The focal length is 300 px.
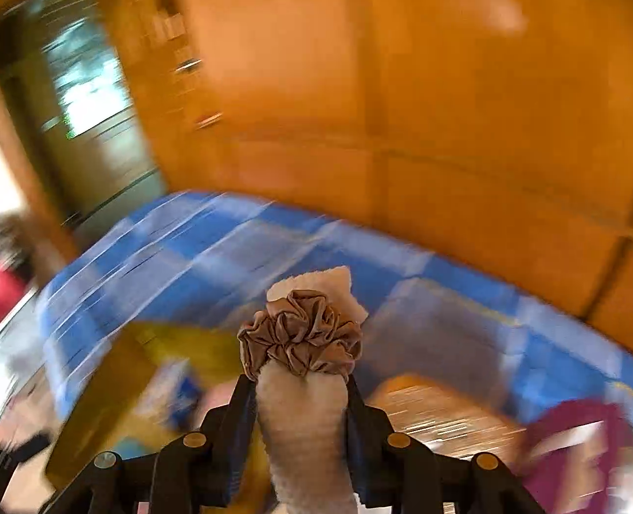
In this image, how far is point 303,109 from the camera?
0.459 meters

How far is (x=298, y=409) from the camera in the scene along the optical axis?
9.1cm

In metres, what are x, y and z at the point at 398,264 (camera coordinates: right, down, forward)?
(0.122, 0.010, 0.439)

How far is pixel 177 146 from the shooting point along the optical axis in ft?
4.762

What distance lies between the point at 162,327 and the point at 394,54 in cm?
46.5

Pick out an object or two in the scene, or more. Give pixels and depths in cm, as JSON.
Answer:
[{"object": "rolled white towel", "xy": [307, 430], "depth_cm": 8.6}, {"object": "brown scrunchie", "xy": [299, 339], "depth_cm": 10.4}]

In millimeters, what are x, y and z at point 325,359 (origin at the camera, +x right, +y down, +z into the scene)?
(4, 35, 101)

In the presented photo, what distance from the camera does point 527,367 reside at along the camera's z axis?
278 millimetres

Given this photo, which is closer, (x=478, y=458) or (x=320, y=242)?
(x=478, y=458)

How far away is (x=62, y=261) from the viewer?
1.292 metres

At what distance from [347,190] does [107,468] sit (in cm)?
50.1

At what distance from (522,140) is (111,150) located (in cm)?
361.2

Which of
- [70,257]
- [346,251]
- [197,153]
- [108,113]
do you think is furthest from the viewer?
[108,113]

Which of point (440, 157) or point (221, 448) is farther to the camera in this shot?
point (440, 157)

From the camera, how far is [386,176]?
44.3 centimetres

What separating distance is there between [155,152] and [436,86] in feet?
5.976

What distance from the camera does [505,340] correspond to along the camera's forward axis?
31.2cm

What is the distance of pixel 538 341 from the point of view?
0.301m
